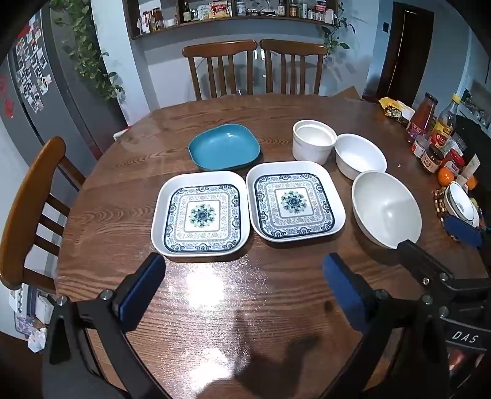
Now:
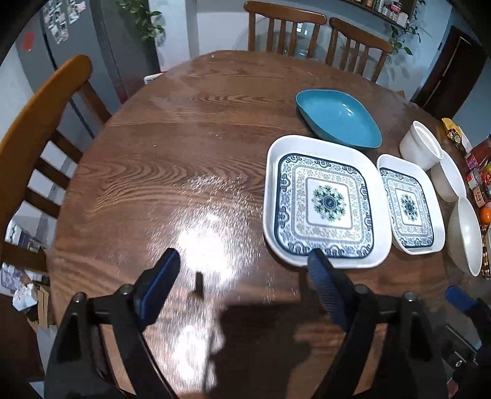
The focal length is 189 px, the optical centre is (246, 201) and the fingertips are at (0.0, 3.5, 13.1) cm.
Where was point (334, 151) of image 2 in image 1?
[210, 177]
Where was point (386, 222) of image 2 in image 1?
[247, 221]
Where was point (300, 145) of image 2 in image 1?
[184, 181]
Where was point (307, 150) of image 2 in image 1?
[190, 183]
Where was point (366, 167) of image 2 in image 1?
[238, 181]
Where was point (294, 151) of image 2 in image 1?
[181, 186]
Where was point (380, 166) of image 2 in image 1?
[257, 176]
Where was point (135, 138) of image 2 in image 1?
[104, 193]
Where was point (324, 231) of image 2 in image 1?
[195, 235]
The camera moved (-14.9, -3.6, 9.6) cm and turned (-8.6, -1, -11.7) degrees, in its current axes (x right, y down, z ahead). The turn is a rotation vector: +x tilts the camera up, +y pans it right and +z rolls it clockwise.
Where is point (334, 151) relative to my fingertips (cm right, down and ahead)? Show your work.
In image 1: (210, 177)
Lens distortion: too large to triangulate
Depth: about 20.8 cm
Right of the camera: about 10.9 cm
Down from the camera: about -6.1 cm
Offset = (right, down, depth) - fingertips = (10.9, -6.1, 20.8) - (0.0, 3.5, 13.1) = (10.9, -9.6, 7.7) cm
Would closing now pinch that exact spot? no
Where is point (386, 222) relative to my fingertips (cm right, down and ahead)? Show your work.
In image 1: (247, 221)
Lens distortion: too large to triangulate
Depth: about 16.9 cm
Right of the camera: about 15.8 cm
Down from the camera: about 2.4 cm
Offset = (right, down, depth) - fingertips = (15.8, 2.4, 16.9) - (0.0, 3.5, 13.1) = (15.8, -1.1, 3.8) cm
Would closing now pinch that exact spot? no
